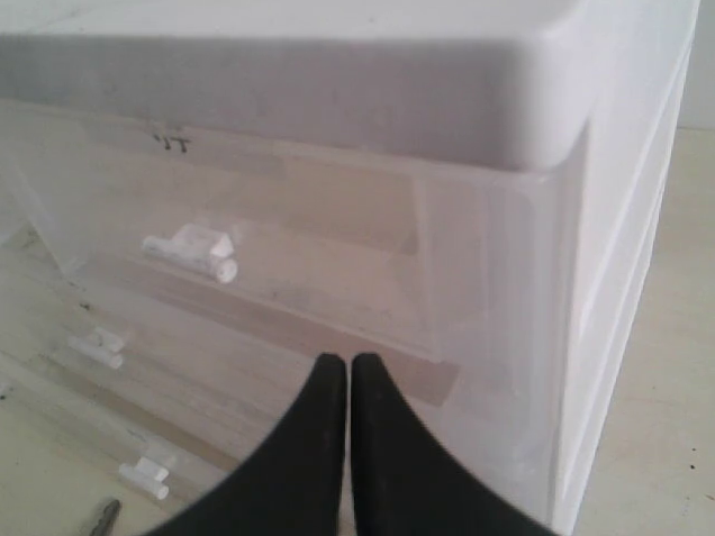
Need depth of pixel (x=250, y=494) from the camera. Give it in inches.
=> 3
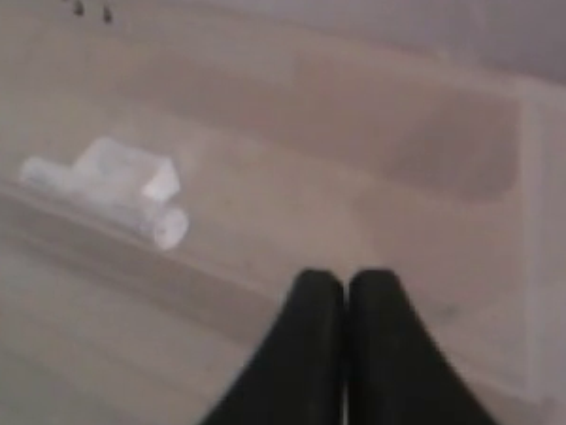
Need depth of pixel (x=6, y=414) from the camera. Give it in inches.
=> 14
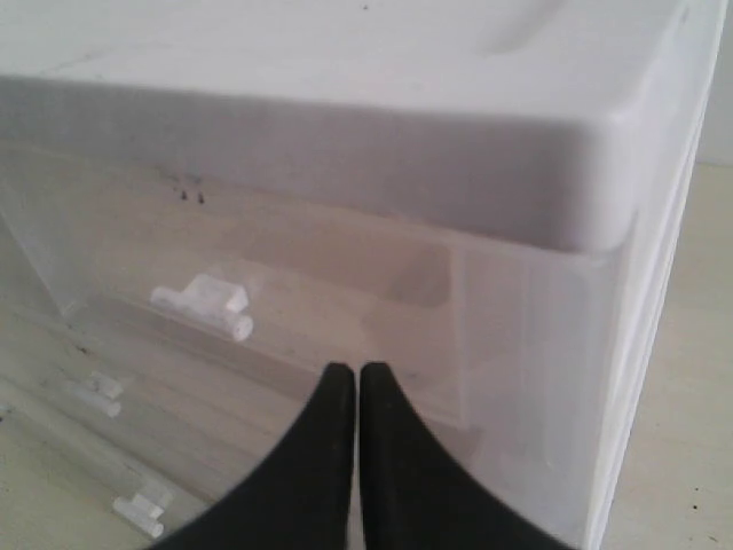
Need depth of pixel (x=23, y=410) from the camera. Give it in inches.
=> 14
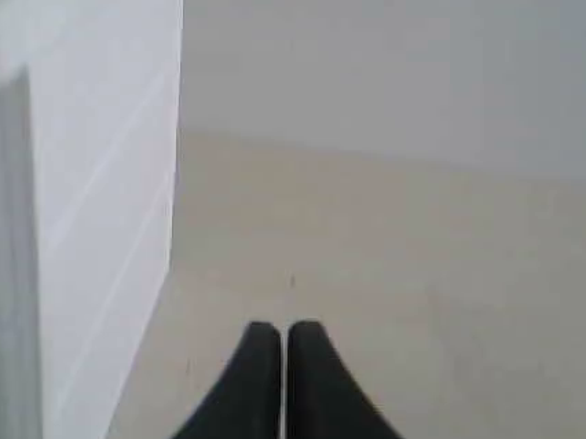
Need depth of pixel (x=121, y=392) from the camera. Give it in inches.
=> 15
